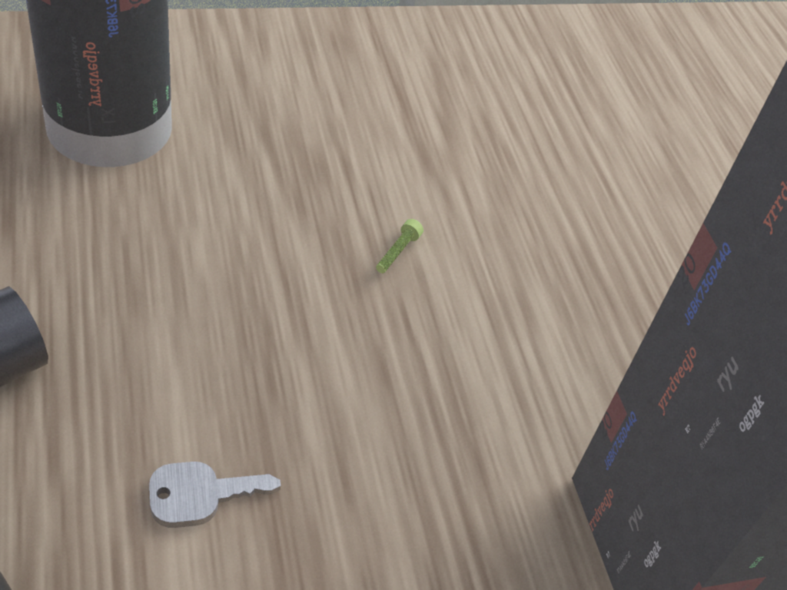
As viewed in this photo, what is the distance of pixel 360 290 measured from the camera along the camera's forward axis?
36.4cm

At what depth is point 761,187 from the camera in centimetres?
21.6

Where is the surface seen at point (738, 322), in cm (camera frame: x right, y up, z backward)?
(7.6, -0.6, -22.8)

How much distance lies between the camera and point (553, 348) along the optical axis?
1.178 ft

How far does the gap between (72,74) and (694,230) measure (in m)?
0.239

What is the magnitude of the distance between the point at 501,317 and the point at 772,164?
162 millimetres

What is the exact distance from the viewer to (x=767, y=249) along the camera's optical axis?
0.216 meters

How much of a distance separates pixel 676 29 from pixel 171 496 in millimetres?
337

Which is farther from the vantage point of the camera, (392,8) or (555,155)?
(392,8)

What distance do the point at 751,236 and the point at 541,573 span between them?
0.422ft

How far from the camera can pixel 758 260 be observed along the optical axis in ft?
0.718

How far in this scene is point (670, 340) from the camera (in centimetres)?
25.8

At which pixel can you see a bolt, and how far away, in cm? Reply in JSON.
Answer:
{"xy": [407, 235], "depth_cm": 37.7}

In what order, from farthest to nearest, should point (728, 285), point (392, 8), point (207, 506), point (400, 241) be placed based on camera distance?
point (392, 8), point (400, 241), point (207, 506), point (728, 285)

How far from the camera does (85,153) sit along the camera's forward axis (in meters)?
0.382

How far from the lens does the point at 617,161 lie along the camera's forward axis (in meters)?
0.429

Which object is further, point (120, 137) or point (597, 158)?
point (597, 158)

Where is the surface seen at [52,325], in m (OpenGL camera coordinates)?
(-0.110, -0.010, -0.337)
